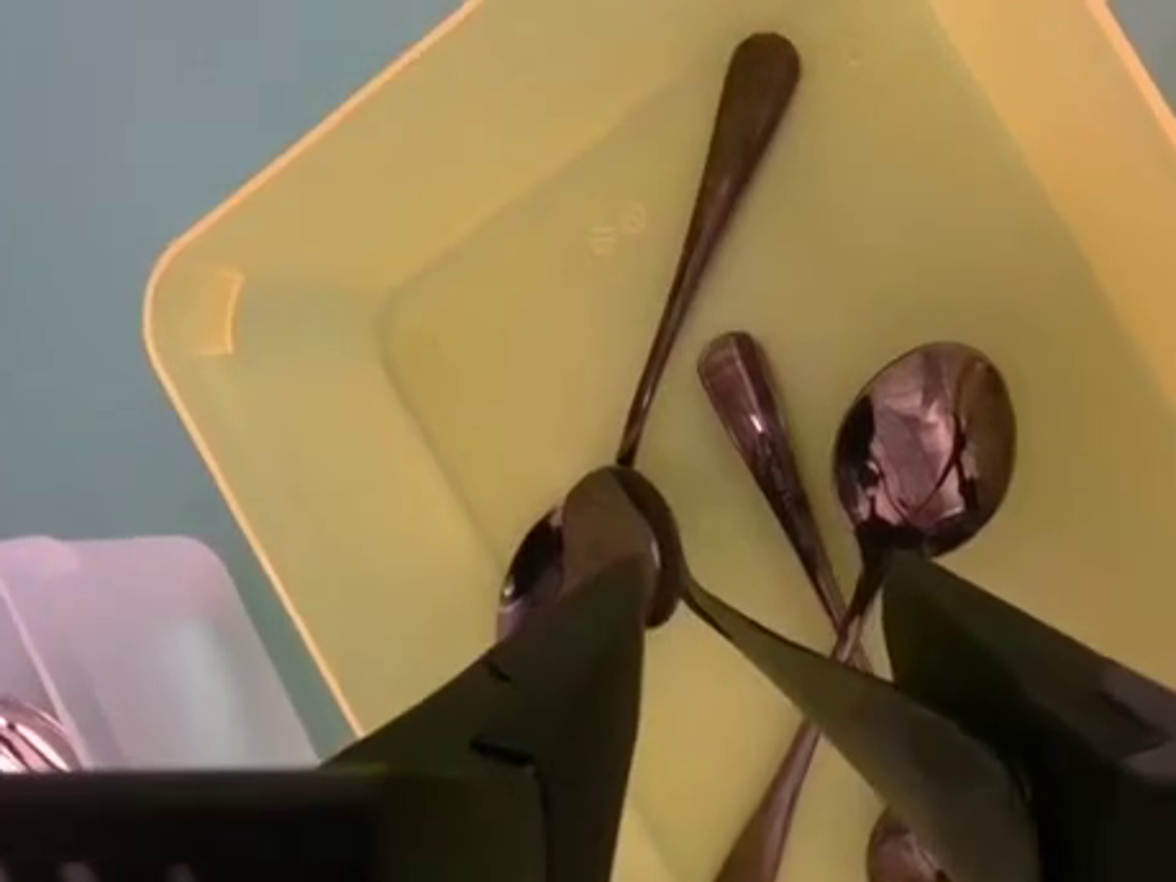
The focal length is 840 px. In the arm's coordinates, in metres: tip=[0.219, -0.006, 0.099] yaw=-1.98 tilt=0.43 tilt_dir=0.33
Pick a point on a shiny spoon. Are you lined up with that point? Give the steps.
Shiny spoon: pixel (764, 67)
Where the gripper would land: (862, 530)
Gap right in the picture ~ -0.025 m
Gap up in the picture ~ 0.108 m
Picture right, in the arm's axes = (cos(yaw), sin(yaw)) = (cos(-1.98), sin(-1.98)) = (-0.398, -0.917)
Picture up, in the arm's axes = (-sin(yaw), cos(yaw)) = (0.917, -0.398)
Move = gap right * picture right + gap up * picture up = -0.025 * (-0.398, -0.917) + 0.108 * (0.917, -0.398) = (0.109, -0.020) m
Target = tip + move = (0.219, -0.006) + (0.109, -0.020) = (0.328, -0.026) m
Distance to move = sqrt(0.109**2 + (-0.020)**2) = 0.111 m
Lined up (within 0.02 m)? 0.111 >= 0.02, so no
